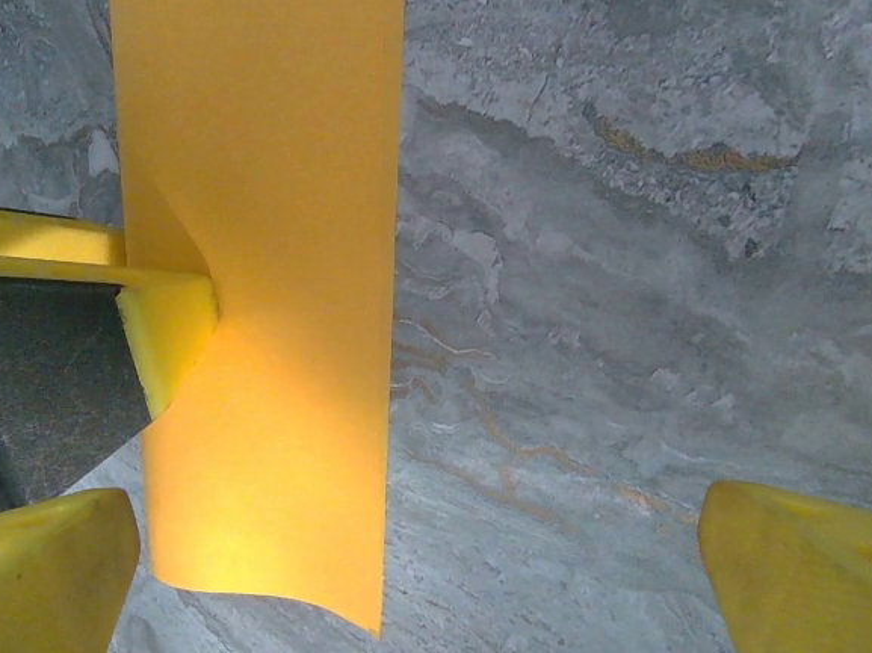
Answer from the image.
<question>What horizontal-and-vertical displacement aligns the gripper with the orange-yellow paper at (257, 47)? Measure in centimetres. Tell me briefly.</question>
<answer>It needs 4.4 cm left and 6.3 cm up.</answer>
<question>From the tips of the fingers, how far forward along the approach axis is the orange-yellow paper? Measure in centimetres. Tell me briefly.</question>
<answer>10.7 cm or so.</answer>
